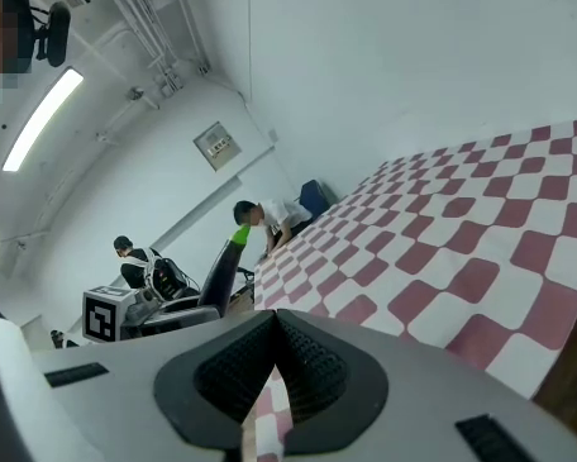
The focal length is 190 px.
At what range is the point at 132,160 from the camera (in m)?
2.169

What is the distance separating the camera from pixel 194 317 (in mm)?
212

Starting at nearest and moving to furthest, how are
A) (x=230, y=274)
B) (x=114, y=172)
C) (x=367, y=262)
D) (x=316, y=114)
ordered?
(x=230, y=274) → (x=367, y=262) → (x=316, y=114) → (x=114, y=172)

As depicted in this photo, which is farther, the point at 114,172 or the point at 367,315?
the point at 114,172

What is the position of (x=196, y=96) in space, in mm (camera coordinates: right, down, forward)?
(-1306, -1917, 2185)

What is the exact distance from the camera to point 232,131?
7.844 feet

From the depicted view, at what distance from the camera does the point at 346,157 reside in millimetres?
1432

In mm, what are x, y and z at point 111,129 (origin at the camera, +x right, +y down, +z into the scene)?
(-2468, -1384, 1837)

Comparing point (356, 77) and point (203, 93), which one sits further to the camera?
point (203, 93)

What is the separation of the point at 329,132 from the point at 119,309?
155.1 centimetres

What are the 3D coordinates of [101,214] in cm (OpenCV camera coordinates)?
(-287.1, -20.2, 219.3)

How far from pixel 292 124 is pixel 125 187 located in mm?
2531

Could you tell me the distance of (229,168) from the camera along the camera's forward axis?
8.188ft

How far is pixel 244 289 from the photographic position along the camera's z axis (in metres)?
2.908

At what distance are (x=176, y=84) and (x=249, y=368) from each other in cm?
321.6

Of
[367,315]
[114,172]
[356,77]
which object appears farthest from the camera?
[114,172]

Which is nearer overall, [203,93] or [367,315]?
[367,315]

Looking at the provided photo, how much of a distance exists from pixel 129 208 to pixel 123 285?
4.273 feet

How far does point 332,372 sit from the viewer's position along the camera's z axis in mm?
70

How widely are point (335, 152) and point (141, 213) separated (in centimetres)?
272.4

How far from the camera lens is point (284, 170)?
8.674 feet

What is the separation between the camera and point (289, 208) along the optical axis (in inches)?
73.77

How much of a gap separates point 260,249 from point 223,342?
2.783 metres
